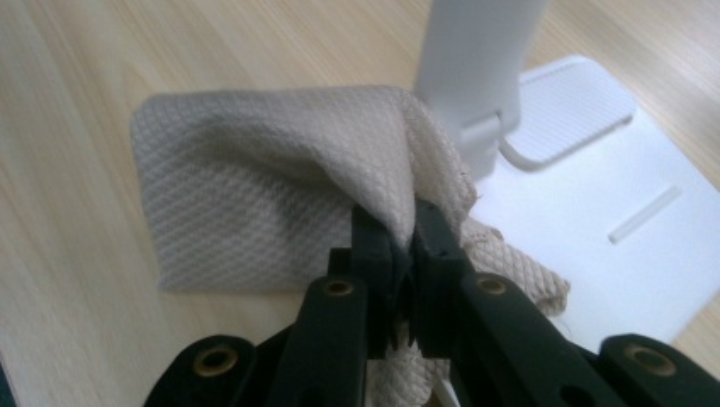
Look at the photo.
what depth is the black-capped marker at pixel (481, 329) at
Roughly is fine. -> The camera can't see the black-capped marker from here.
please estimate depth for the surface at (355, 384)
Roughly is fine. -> The depth of the surface at (355, 384) is 5 centimeters.
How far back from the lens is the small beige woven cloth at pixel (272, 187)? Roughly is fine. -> The z-distance from the camera to the small beige woven cloth at pixel (272, 187) is 9 centimeters.
